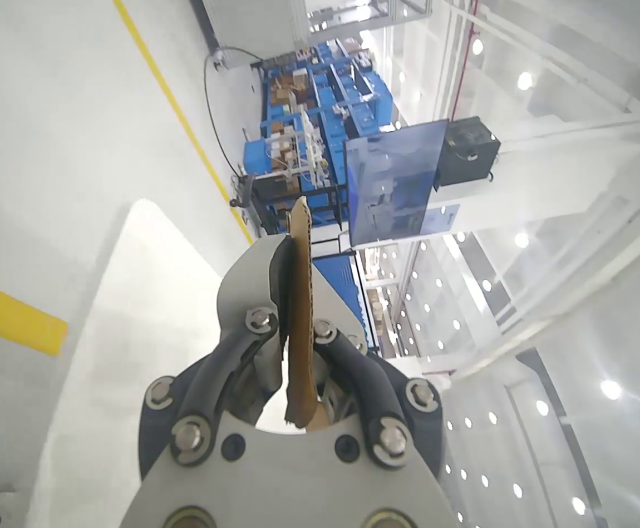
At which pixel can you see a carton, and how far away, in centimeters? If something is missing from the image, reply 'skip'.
(300, 318), 10 centimeters
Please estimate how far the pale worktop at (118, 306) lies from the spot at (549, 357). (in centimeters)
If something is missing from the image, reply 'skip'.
558 centimeters
